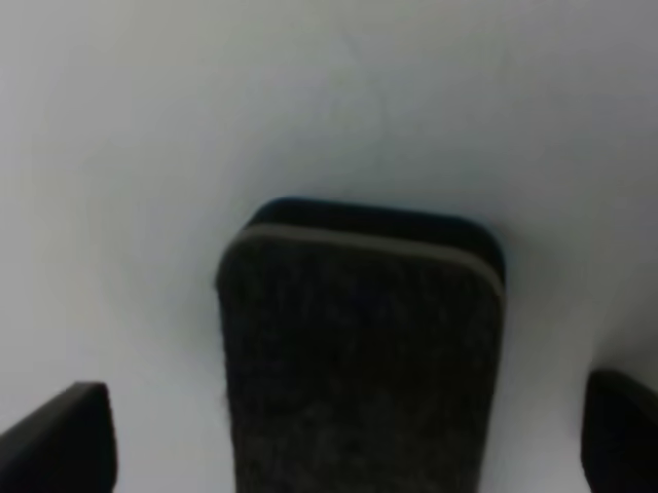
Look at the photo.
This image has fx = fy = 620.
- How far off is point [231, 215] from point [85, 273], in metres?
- Approx. 0.039 metres.
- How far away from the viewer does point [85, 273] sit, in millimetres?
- Approx. 135 millimetres.
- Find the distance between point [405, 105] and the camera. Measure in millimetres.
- Approx. 103 millimetres.
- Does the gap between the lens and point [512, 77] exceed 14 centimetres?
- No.
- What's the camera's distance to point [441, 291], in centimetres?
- Approx. 9.7 centimetres.
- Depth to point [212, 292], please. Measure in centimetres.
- Approx. 13.0 centimetres.
